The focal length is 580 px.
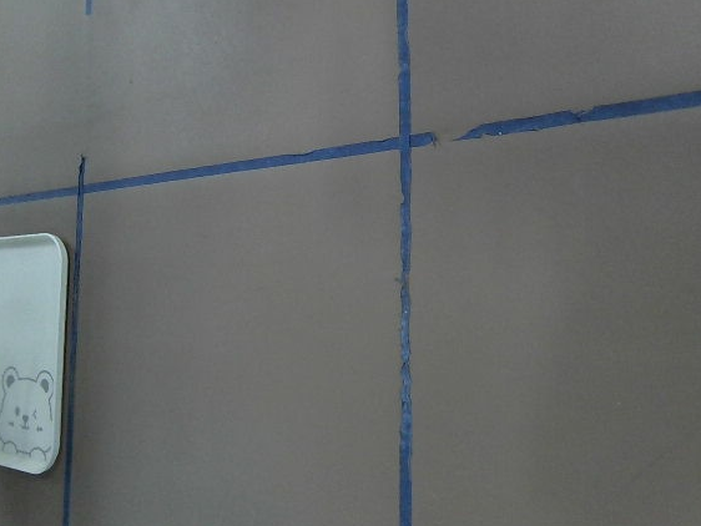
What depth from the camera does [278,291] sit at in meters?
0.51

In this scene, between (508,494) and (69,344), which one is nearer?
(508,494)

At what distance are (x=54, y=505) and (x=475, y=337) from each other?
1.694ft

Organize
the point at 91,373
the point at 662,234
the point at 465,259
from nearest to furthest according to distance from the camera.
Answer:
the point at 662,234
the point at 465,259
the point at 91,373

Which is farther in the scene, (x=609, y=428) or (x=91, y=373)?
(x=91, y=373)

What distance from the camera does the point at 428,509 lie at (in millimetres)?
425

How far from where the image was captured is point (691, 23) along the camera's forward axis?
14.09 inches

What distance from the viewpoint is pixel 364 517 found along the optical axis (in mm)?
450

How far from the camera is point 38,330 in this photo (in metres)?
0.67

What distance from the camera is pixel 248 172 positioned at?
53.0 centimetres

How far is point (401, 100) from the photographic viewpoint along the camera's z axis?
456 mm

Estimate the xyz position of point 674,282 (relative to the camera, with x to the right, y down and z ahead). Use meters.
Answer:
(0.200, 0.012, 0.355)

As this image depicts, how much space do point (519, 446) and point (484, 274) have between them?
120 mm

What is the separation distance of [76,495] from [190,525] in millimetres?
166

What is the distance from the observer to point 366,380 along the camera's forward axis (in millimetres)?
457

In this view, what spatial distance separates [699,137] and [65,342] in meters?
0.63

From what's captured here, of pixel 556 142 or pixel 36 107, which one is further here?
pixel 36 107

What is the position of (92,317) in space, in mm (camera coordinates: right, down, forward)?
(-278, 59, 626)

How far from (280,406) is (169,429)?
0.447ft

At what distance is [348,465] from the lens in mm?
460

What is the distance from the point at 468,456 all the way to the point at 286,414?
0.16 m

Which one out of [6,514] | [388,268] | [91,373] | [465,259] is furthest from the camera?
[6,514]

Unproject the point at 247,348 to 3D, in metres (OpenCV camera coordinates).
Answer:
(-0.092, 0.076, 0.518)
